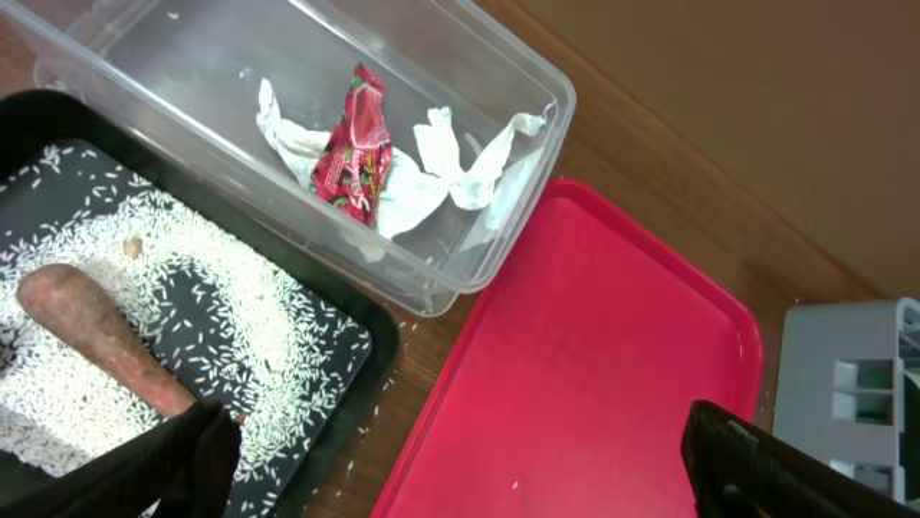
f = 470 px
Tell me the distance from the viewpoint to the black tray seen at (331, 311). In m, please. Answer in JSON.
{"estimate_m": 0.336}
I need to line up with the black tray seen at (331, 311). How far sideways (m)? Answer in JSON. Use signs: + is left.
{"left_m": 0.093}
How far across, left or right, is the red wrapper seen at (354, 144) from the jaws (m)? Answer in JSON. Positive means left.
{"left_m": 0.079}
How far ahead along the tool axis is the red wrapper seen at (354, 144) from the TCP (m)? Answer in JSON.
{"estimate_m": 0.280}
